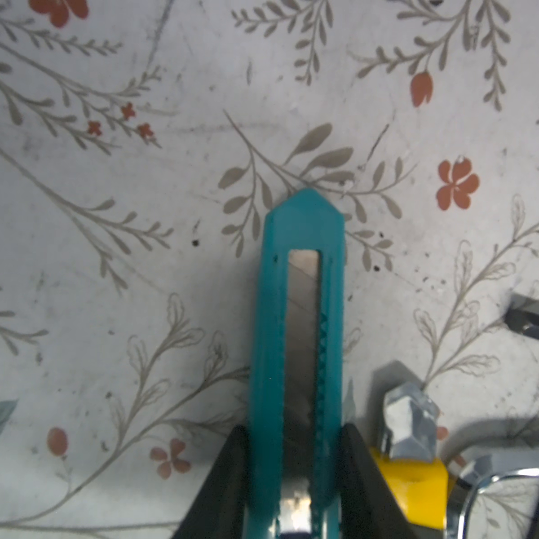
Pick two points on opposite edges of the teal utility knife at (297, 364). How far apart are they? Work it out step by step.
Real span ≈ 2.5 cm
Edge pixels: (252, 363), (341, 365)
Span in the image = √((341 - 252)² + (365 - 363)²) = 89 px
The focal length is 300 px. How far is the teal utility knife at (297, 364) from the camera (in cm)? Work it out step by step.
Distance from the camera = focal length × real span / span in the image = 300 × 2.5 / 89 = 8.4 cm
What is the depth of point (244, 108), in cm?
9.1
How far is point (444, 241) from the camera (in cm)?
10.3
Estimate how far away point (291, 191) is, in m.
0.10
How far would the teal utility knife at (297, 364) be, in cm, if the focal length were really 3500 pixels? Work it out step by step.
Distance from the camera = focal length × real span / span in the image = 3500 × 2.5 / 89 = 98.3 cm
